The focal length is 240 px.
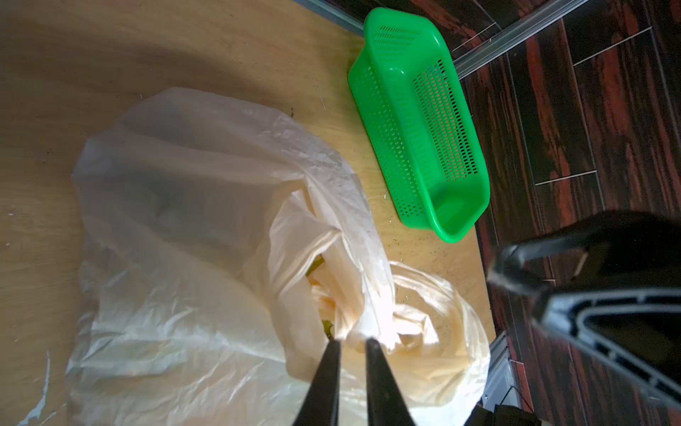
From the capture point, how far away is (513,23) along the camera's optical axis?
574mm

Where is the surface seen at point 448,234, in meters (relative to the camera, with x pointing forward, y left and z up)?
(0.404, -0.168, -0.029)

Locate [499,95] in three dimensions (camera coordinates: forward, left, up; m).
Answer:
(0.636, -0.399, 0.299)

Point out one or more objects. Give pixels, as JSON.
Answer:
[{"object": "green mesh basket", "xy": [416, 121]}]

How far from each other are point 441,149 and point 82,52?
0.576m

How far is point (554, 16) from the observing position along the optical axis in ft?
1.750

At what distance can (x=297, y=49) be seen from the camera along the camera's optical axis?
1.238ft

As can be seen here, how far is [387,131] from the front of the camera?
1.301 feet

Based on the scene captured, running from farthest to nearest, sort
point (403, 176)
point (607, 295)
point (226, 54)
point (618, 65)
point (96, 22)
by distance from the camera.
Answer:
point (618, 65)
point (403, 176)
point (226, 54)
point (96, 22)
point (607, 295)

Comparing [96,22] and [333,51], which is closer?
[96,22]

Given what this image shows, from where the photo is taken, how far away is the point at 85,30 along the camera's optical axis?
225 millimetres

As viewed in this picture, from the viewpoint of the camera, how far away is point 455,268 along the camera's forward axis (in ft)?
1.927

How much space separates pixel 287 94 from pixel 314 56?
96mm

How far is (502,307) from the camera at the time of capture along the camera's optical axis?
678 millimetres

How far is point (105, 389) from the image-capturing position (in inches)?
6.78

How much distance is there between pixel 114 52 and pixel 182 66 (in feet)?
0.181

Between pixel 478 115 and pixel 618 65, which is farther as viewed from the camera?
pixel 478 115

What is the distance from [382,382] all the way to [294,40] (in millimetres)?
442
